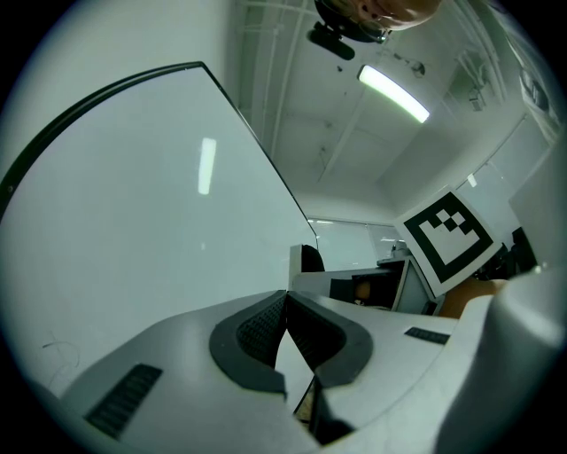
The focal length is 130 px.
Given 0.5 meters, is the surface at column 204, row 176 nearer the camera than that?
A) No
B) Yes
B

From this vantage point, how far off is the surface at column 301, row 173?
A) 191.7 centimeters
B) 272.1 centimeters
B

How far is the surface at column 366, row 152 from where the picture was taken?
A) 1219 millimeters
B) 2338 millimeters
B

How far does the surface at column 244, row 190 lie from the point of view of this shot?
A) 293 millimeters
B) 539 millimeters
A

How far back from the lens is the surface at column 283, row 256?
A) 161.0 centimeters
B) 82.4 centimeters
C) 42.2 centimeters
C

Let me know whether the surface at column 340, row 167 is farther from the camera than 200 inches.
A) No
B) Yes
A

